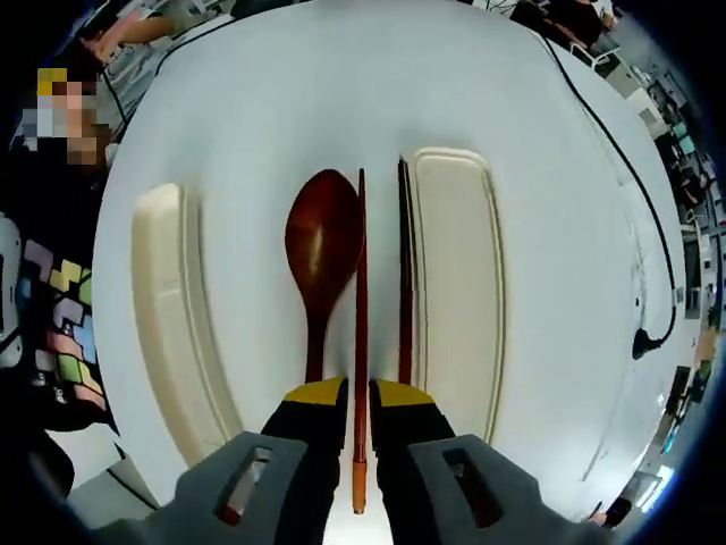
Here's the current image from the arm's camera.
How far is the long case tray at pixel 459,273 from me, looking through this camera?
0.122m
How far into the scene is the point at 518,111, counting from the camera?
0.137m
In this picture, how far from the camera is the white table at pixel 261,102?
0.134m
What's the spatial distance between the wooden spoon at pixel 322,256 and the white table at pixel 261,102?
0.131m
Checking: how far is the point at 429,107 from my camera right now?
0.134m
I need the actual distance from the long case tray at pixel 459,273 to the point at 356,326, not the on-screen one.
0.062m
